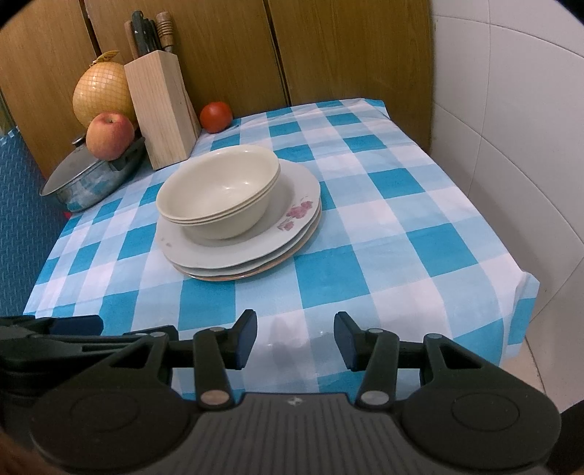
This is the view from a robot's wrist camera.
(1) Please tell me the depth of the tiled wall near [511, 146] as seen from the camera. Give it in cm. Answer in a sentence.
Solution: The z-distance from the camera to the tiled wall near [511, 146] is 34 centimeters.
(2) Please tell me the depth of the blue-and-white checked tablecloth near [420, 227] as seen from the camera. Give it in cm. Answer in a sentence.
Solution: The z-distance from the camera to the blue-and-white checked tablecloth near [420, 227] is 25 centimeters.
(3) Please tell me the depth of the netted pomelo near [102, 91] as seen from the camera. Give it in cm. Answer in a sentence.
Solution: The z-distance from the camera to the netted pomelo near [102, 91] is 33 centimeters.
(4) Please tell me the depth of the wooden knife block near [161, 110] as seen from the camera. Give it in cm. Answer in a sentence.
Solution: The z-distance from the camera to the wooden knife block near [161, 110] is 38 centimeters.
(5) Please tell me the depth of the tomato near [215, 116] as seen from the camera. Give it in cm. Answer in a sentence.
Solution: The z-distance from the camera to the tomato near [215, 116] is 47 centimeters.
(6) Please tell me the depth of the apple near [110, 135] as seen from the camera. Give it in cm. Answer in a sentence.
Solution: The z-distance from the camera to the apple near [110, 135] is 31 centimeters.
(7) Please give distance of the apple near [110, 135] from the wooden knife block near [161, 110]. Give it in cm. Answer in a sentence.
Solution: The distance from the apple near [110, 135] to the wooden knife block near [161, 110] is 11 centimeters.
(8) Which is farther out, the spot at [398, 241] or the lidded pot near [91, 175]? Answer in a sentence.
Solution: Between the spot at [398, 241] and the lidded pot near [91, 175], the greater distance from the camera belongs to the lidded pot near [91, 175].
